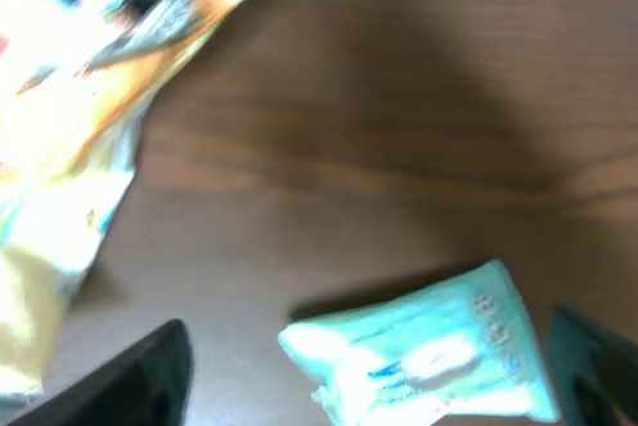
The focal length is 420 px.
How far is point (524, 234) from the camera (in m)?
0.26
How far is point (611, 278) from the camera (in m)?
0.27
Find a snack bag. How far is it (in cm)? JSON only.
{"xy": [79, 36], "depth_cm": 14.6}
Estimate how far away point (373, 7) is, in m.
0.25
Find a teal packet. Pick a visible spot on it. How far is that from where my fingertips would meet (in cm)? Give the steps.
Where the fingertips would meet: at (355, 349), depth ≈ 9.5 cm
Teal packet: at (413, 359), depth ≈ 21.0 cm
Forward = object depth - fingertip depth = 21.0 - 9.5 = 11.5 cm
Right of the fingertips ≈ 2.9 cm
Down from the fingertips ≈ 4.7 cm
Total distance = sqrt(forward^2 + right^2 + down^2) = sqrt(11.5^2 + 2.9^2 + 4.7^2) = 12.8 cm
